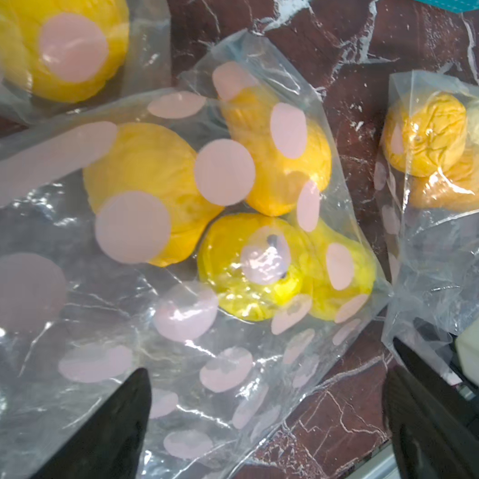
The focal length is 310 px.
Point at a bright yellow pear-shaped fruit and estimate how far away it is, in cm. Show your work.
Location: (252, 265)
Edge pixels: (251, 321), (257, 214)
Apparent span = √((257 - 251)² + (321 - 214)²) = 107 px
Real span ≈ 4.7 cm
Depth = focal length × real span / apparent span = 310 × 4.7 / 107 = 13.6 cm
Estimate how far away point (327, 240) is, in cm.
17.5
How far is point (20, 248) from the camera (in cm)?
10.5
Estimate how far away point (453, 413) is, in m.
0.205
